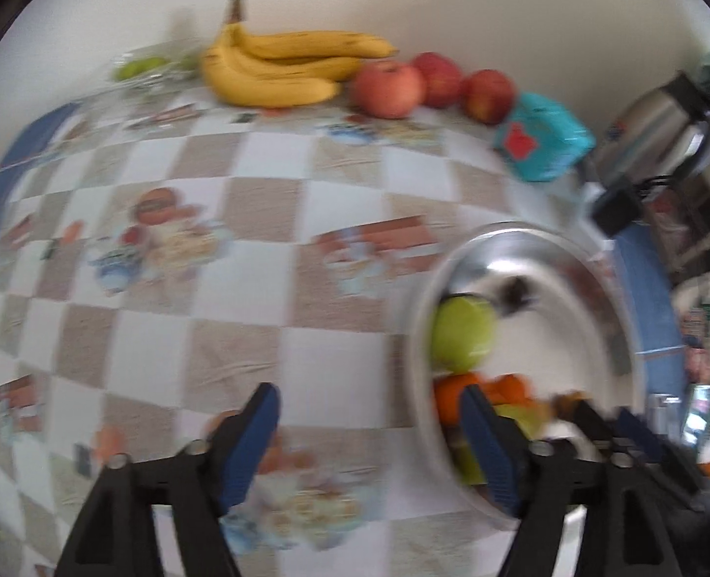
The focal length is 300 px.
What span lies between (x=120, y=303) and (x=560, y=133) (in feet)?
1.343

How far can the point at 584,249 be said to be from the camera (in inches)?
10.06

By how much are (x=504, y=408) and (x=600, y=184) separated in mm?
390

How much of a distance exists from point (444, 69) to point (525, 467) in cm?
37.7

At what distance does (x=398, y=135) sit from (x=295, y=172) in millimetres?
118

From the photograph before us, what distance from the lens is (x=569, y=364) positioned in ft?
0.668

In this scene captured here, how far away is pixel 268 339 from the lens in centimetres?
18.2

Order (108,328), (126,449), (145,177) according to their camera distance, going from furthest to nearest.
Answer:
(145,177) > (108,328) > (126,449)

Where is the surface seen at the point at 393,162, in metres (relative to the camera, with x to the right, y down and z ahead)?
(0.034, -0.116, 0.258)

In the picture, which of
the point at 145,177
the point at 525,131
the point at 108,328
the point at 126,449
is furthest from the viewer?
the point at 525,131

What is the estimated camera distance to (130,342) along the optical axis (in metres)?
0.165

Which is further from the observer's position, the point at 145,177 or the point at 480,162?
the point at 480,162

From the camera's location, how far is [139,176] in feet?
0.717

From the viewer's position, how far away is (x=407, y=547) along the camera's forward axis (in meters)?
0.136

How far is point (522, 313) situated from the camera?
0.215 meters

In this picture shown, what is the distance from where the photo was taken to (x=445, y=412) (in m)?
0.154

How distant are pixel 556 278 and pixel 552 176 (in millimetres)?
145

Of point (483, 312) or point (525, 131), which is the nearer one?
point (483, 312)

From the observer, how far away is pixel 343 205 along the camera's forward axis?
0.228 metres

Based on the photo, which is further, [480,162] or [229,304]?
[480,162]

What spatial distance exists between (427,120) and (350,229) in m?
0.192

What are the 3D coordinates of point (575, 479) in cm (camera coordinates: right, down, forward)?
(6.2, 5.3, 5.5)

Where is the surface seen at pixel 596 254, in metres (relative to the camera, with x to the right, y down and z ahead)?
(0.259, -0.041, 0.247)
